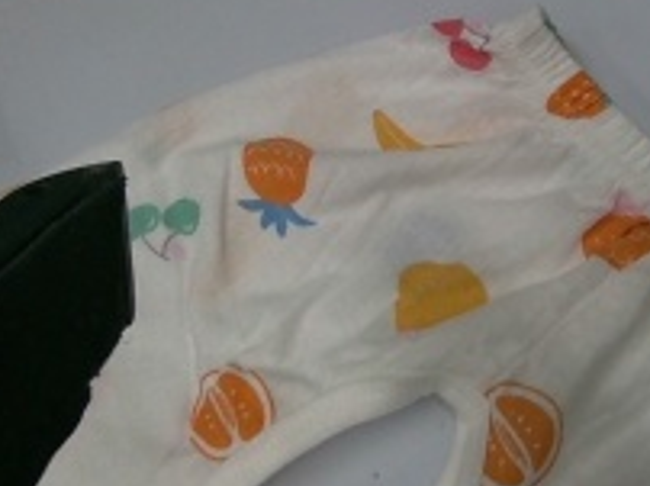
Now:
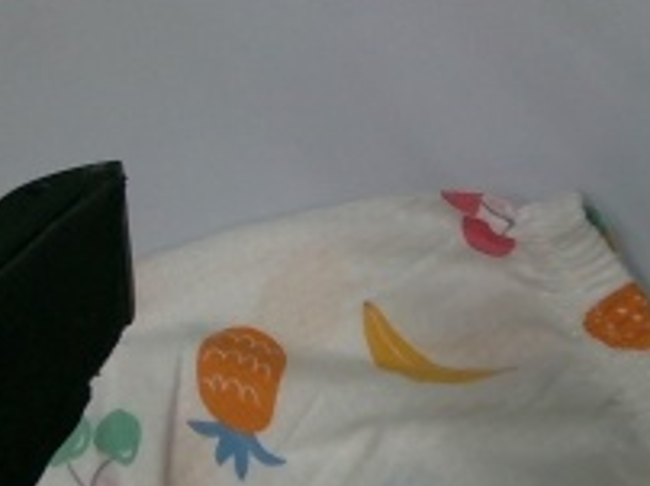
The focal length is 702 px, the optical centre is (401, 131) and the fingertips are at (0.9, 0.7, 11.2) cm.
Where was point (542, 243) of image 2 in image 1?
[512, 49]
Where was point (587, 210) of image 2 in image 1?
[545, 18]
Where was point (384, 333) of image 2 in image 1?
[390, 130]
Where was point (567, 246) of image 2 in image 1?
[531, 49]
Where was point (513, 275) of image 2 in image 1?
[490, 81]
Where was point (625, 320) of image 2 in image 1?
[577, 98]
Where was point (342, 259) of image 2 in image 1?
[355, 83]
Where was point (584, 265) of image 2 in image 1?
[544, 63]
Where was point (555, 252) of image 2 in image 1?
[522, 56]
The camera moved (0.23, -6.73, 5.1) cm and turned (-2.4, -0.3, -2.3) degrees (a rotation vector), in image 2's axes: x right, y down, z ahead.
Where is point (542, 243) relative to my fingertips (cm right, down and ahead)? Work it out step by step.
Same point in image 1: (512, 49)
Lens distortion: small
Corrected for the turn = (512, 49) rotated by (2.4, 0.3, 2.3) degrees = (520, 24)
Disparity in y = 24 - 243 = -219 px
Pixels from centre = 24 - 131 = -107 px
Depth = (focal length · move down - pixels from centre · move ahead) / disparity = (702 · (-6.73) - (-107) · 5.1) / (-219) = (-4724.46 - (-545.7)) / (-219) = -4178.76 / (-219) = 19.1 cm
Right of the camera = (x - centre x) · depth / focal length = (542 - 401) · 19.1 / 702 = 3.8 cm
Down from the camera = (y - centre y) · depth / focal length = (243 - 131) · 19.1 / 702 = 3.0 cm
From the fingertips = (right, down, depth) - fingertips = (3.8, 3.0, 19.1) - (0.9, 0.7, 11.2) = (2.9, 2.3, 7.9) cm
If I closed now, would that point be between the fingertips? no
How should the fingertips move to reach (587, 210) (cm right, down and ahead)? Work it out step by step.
Same point in image 1: (545, 18)
Lens distortion: small
Corrected for the turn = (545, 18) rotated by (2.4, 0.3, 2.3) degrees = (555, -7)
Disparity in y = -7 - 210 = -217 px
Pixels from centre = -7 - 131 = -138 px
Depth = (focal length · move down - pixels from centre · move ahead) / disparity = (702 · (-6.73) - (-138) · 5.1) / (-217) = (-4724.46 - (-703.8)) / (-217) = -4020.66 / (-217) = 18.5 cm
Right of the camera = (x - centre x) · depth / focal length = (587 - 401) · 18.5 / 702 = 4.9 cm
Down from the camera = (y - centre y) · depth / focal length = (210 - 131) · 18.5 / 702 = 2.1 cm
From the fingertips = (right, down, depth) - fingertips = (4.9, 2.1, 18.5) - (0.9, 0.7, 11.2) = (4.0, 1.4, 7.3) cm
If I closed now, would that point be between the fingertips? no
